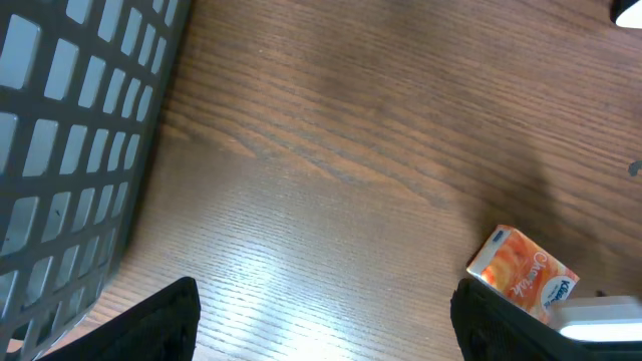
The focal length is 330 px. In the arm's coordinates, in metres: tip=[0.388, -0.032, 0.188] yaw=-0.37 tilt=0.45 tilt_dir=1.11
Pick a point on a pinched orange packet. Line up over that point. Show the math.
Pinched orange packet: at (514, 266)
Where the gripper would land: (311, 216)
Error right in the image ≈ 0.168 m
Error up in the image ≈ -0.037 m
Image right, in the arm's axes = (cos(yaw), sin(yaw)) = (cos(-0.37), sin(-0.37)) = (0.932, -0.362)
Image up, in the arm's axes = (-sin(yaw), cos(yaw)) = (0.362, 0.932)
Move = error right * image right + error up * image up = 0.168 * (0.932, -0.362) + (-0.037) * (0.362, 0.932) = (0.143, -0.095) m
Target = tip + move = (0.388, -0.032) + (0.143, -0.095) = (0.531, -0.127) m
Distance to move = sqrt(0.143^2 + (-0.095)^2) = 0.172 m
Lined up already (within 0.02 m)? 0.172 >= 0.02, so no
